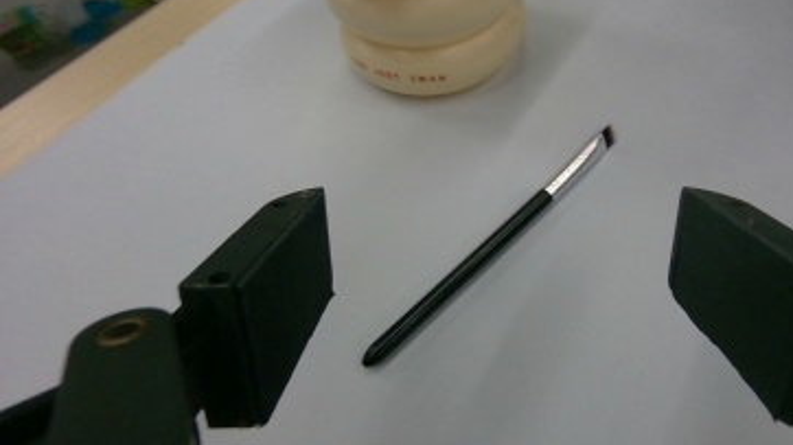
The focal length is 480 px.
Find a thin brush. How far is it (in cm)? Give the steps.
Pixel: (489, 246)
Endpoints: (364, 365), (611, 135)
Size in pixels = sqrt((611 - 364)**2 + (365 - 135)**2) = 338 px
Physical size ~ 15.2 cm
Distance = focal length * physical size / size in pixels = 480 * 15.2 / 338 = 21.6 cm
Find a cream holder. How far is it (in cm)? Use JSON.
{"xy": [426, 1], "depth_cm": 20.6}
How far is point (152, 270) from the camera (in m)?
0.213
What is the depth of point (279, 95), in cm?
27.3
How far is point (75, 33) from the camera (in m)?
1.560
